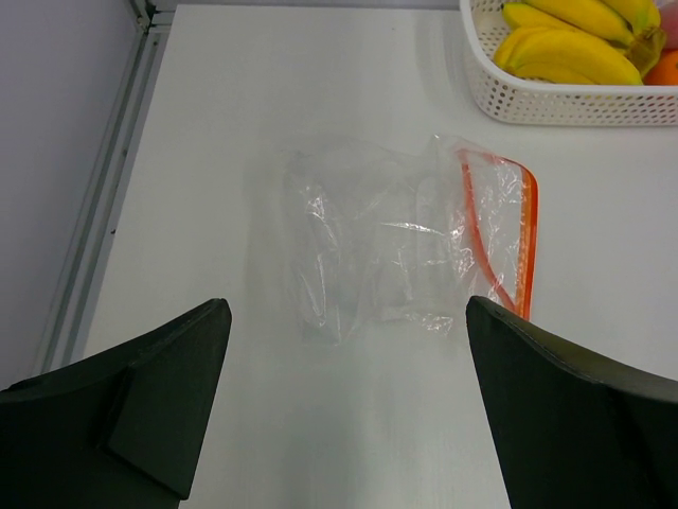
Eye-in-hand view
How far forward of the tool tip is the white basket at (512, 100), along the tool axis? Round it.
0.36 m

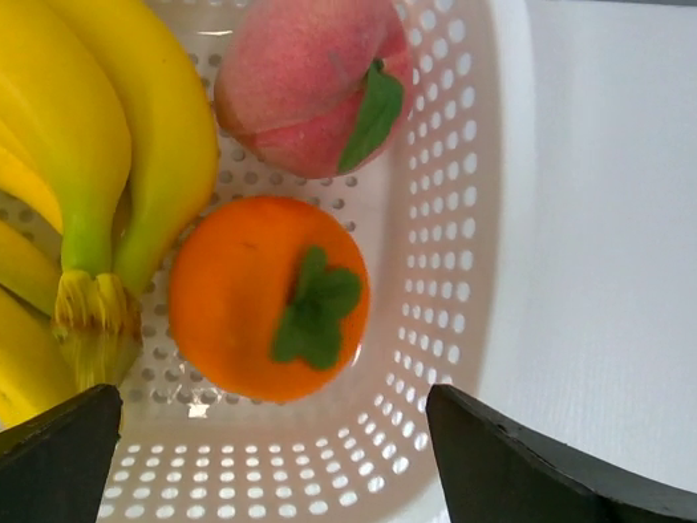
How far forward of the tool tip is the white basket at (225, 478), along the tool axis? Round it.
0.01 m

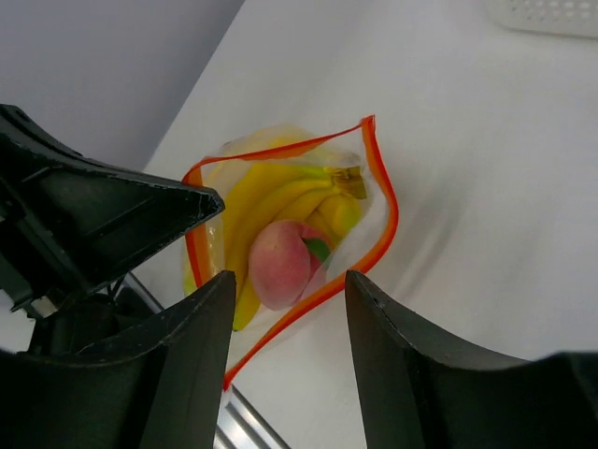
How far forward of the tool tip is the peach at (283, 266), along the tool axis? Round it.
0.08 m

